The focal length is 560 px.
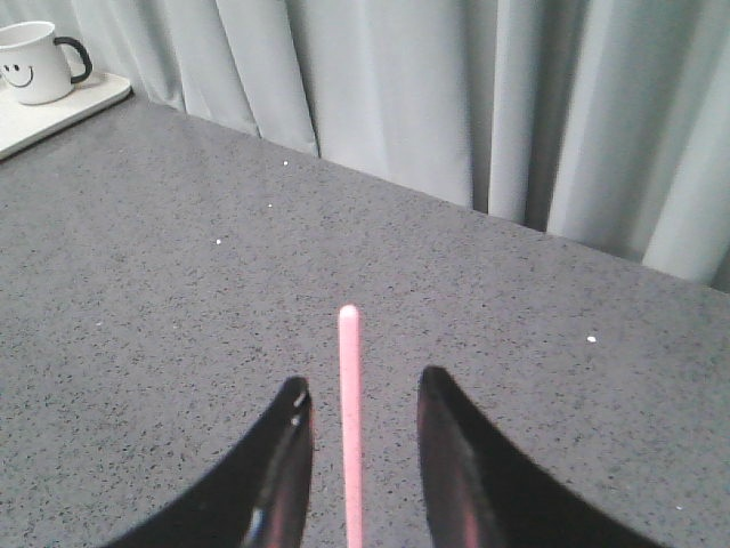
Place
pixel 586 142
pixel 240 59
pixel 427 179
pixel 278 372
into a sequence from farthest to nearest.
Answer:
pixel 240 59, pixel 427 179, pixel 586 142, pixel 278 372

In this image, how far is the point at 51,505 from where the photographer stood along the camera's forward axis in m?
0.359

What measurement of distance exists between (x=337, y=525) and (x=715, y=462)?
0.772ft

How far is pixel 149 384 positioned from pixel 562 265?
351 millimetres

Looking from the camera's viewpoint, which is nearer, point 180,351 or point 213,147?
point 180,351

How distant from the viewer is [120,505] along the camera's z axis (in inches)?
14.02

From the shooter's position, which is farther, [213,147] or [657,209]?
[213,147]

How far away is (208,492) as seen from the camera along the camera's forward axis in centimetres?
7.3

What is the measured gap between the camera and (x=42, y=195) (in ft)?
2.091

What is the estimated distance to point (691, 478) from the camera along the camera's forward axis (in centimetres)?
34.2

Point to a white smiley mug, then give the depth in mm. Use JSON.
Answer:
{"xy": [34, 64], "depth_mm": 767}

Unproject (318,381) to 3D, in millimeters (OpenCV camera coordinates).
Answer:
(-32, 90, 416)

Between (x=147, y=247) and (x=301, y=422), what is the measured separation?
1.654 ft

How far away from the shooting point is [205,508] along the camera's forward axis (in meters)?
0.069

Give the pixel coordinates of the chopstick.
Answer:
(351, 422)

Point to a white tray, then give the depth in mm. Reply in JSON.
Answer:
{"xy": [81, 101], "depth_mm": 788}

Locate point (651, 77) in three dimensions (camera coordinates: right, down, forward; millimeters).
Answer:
(216, -137, 422)

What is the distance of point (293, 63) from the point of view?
1.925 ft

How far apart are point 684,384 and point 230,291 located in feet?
1.178

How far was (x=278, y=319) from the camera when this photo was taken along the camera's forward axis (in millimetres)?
467
